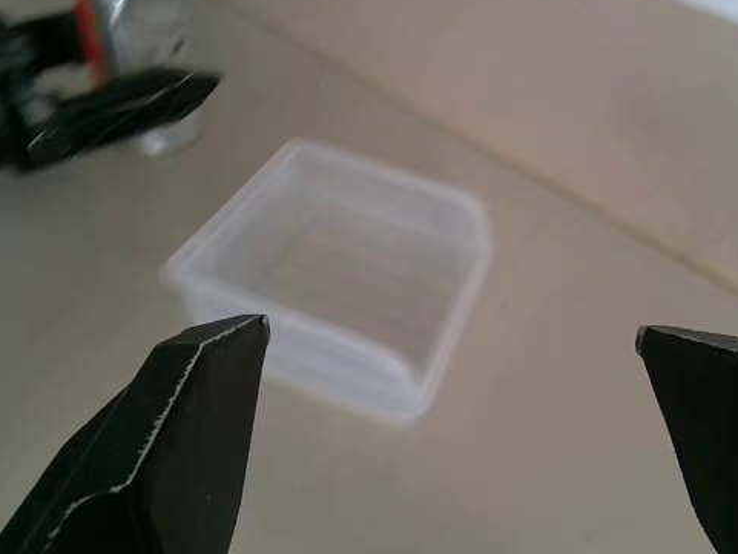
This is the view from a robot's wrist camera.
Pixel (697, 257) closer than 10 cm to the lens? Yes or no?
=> No.
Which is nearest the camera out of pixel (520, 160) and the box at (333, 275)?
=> It's the box at (333, 275).
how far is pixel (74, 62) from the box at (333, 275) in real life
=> approx 15.3 cm
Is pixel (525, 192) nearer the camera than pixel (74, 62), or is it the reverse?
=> That's pixel (74, 62).
